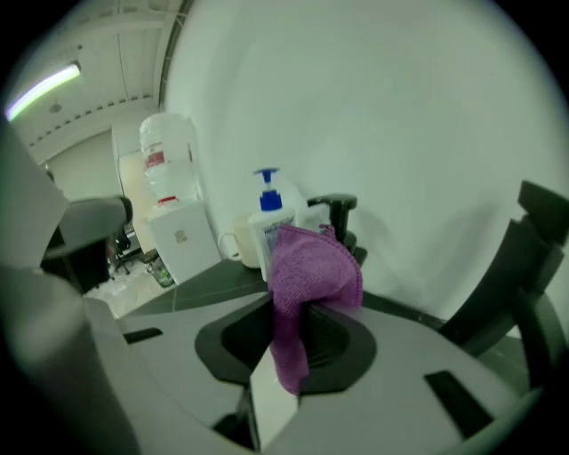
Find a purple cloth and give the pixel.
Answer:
[312, 264]

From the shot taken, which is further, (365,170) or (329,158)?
(329,158)

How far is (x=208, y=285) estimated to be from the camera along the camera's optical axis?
0.223 metres

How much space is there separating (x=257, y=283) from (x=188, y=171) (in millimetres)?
743

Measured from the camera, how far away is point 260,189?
0.284m

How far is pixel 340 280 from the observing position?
0.289ft

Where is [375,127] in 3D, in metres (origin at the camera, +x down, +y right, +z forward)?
(-0.105, 0.094, 0.107)

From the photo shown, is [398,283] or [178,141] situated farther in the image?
[178,141]

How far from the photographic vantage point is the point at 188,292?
0.206 meters

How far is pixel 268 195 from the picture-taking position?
17.7 cm

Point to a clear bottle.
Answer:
(166,163)

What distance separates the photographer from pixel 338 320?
0.062m

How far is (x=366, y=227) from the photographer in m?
0.159

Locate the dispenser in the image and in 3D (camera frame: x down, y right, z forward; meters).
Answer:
(267, 220), at (-0.008, -0.026, 0.175)

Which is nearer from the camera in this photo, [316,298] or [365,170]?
[316,298]

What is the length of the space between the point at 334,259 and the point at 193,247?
2.575 ft

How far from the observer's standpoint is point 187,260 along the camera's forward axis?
634 mm

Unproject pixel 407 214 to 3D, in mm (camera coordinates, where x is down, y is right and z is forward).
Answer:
(-14, 133, 118)

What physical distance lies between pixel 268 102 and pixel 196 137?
49.3cm

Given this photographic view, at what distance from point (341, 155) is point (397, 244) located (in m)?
0.130
